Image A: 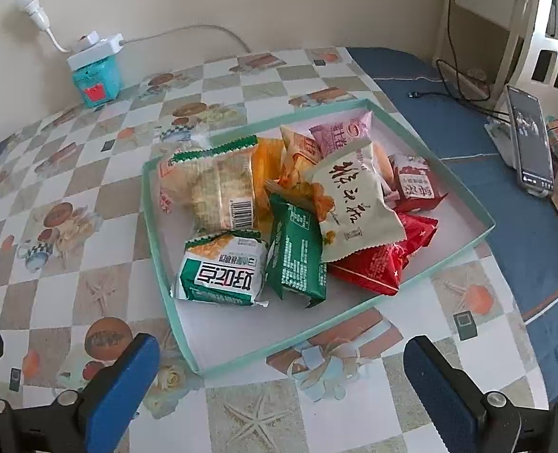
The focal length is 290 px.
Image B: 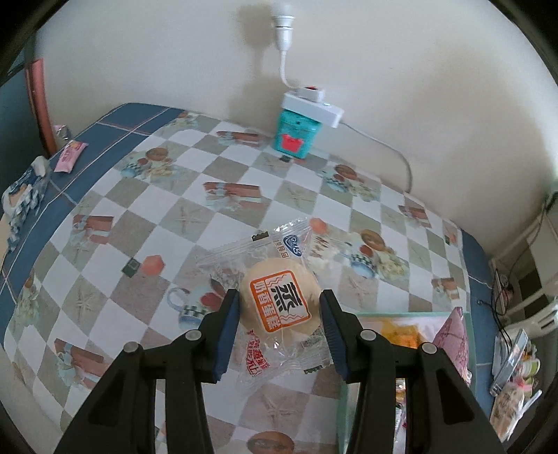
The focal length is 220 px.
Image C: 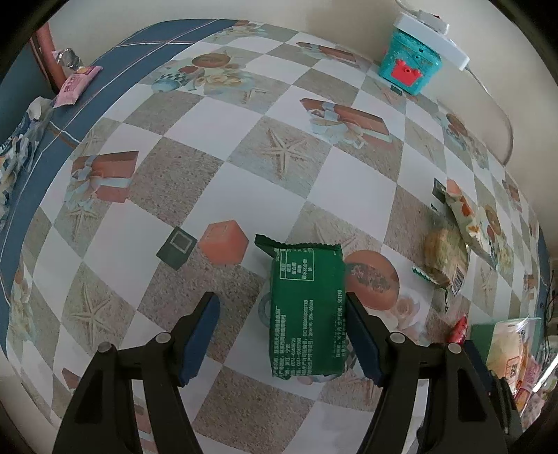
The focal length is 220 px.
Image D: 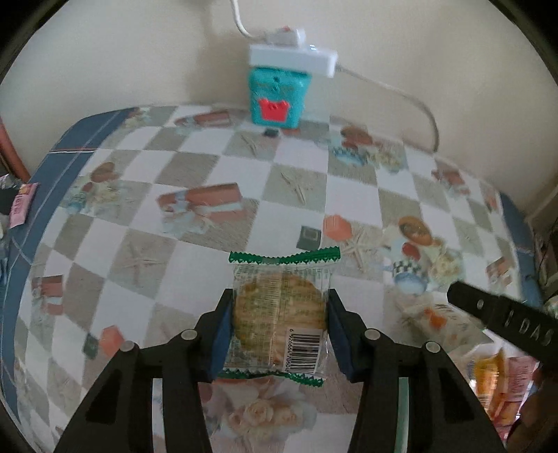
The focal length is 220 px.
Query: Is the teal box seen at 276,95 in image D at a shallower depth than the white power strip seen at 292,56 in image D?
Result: no
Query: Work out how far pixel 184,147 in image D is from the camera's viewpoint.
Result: about 9.9 in
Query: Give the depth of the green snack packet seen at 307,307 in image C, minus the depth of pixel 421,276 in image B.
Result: -8.7 in
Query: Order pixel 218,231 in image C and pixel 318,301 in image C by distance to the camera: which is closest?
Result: pixel 318,301 in image C
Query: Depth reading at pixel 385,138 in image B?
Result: about 15.1 in
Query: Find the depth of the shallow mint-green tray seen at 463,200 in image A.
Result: about 10.2 in
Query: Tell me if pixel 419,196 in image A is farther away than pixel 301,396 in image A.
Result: yes
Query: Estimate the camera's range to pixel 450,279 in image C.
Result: about 4.9 in
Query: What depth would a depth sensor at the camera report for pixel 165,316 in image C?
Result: about 4.6 in
